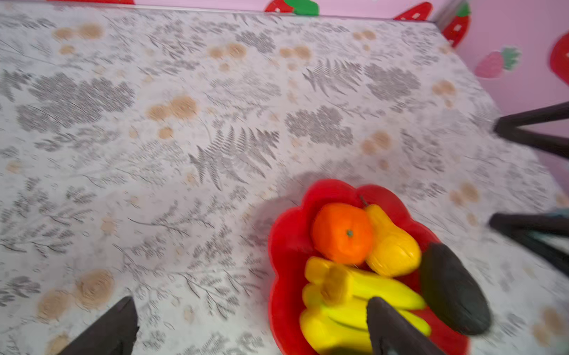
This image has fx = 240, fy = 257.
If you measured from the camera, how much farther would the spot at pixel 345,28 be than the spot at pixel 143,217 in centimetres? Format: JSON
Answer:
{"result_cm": 30.1}
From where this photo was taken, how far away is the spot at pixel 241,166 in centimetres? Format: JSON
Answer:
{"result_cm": 35.2}
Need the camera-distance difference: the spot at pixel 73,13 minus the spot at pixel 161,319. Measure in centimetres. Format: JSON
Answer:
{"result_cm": 11.4}
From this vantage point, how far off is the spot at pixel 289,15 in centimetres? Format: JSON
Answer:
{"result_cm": 54.1}
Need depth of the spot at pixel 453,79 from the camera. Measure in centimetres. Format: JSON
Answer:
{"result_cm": 63.4}
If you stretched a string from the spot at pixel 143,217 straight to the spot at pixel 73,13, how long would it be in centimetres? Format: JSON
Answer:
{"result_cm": 37.8}
